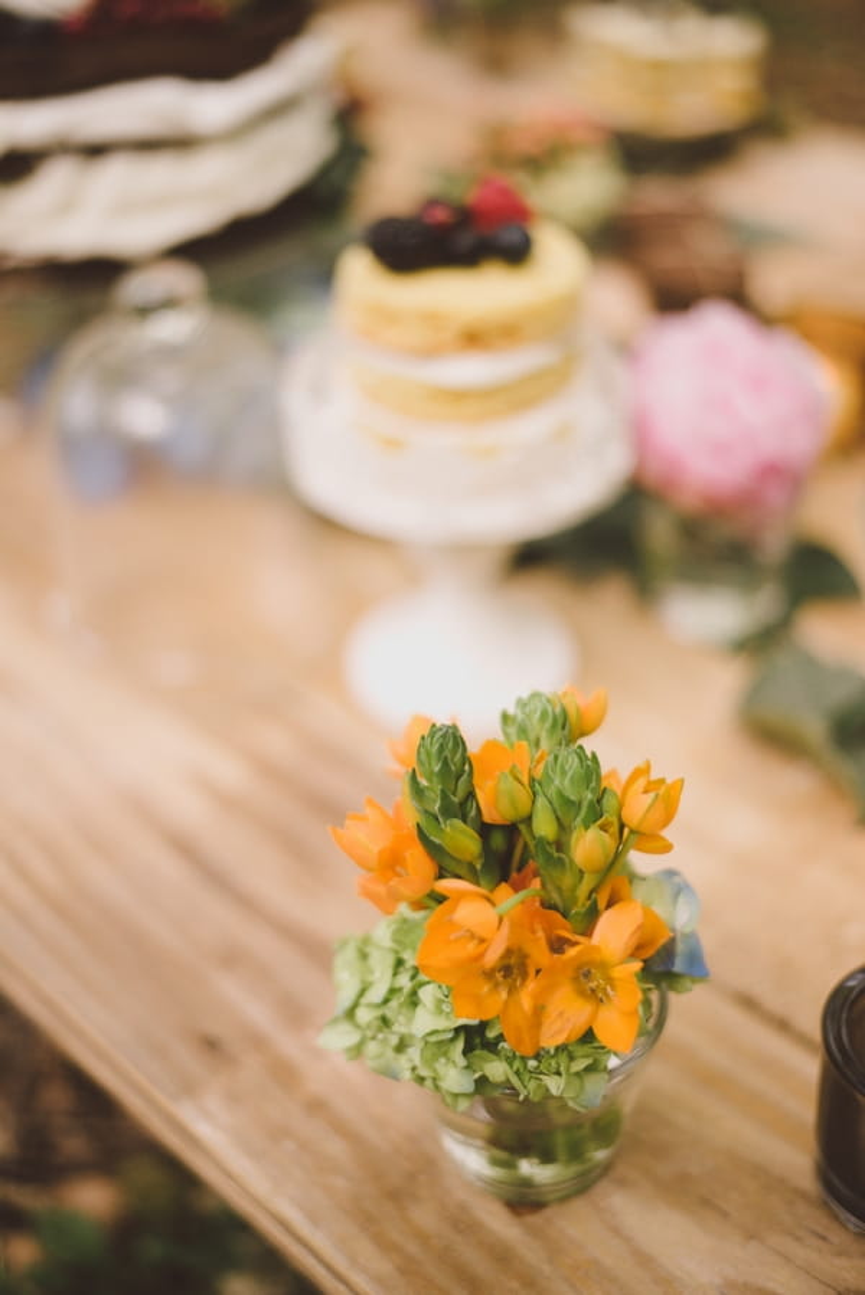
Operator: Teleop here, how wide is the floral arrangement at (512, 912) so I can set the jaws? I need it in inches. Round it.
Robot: 5in
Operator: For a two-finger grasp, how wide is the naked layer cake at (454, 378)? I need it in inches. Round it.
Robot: 5in
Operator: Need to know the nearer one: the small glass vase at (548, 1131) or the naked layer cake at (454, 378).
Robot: the small glass vase
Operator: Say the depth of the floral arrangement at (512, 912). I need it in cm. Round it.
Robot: 58cm
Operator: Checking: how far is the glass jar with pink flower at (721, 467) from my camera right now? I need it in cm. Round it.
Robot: 86cm
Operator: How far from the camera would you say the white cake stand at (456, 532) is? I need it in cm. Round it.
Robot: 81cm
